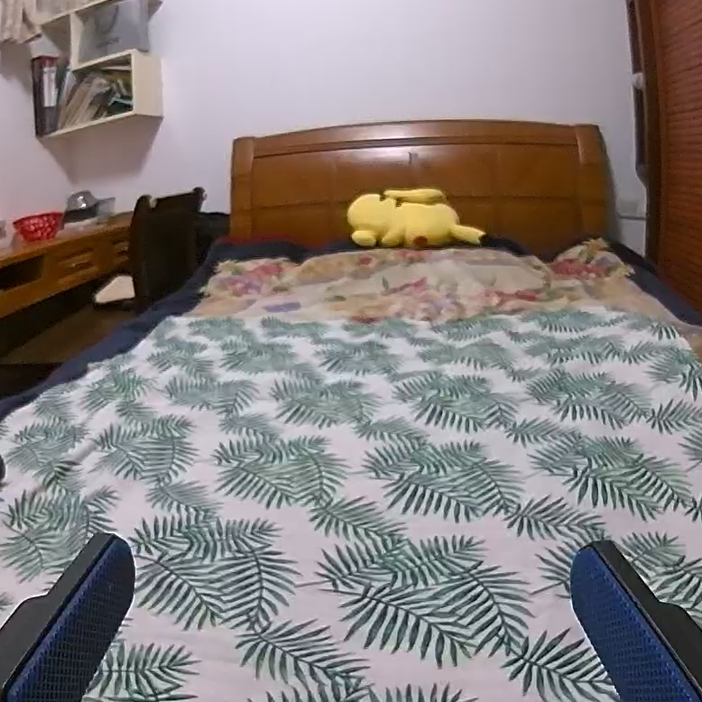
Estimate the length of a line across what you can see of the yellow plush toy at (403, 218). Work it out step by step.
Physical size ≈ 37.3 cm
Edges: (348, 220), (458, 217)
Apparent size = √((458 − 348)² + (220 − 217)²) = 110 px
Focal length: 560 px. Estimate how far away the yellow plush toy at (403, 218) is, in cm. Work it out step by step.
Depth = focal length × physical size / apparent size = 560 × 37.3 / 110 = 189.9 cm
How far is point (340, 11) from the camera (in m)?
1.819
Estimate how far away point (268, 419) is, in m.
0.804
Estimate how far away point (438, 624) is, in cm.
41.2
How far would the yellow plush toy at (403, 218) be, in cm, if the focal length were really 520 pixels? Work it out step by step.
Depth = focal length × physical size / apparent size = 520 × 37.3 / 110 = 176.3 cm
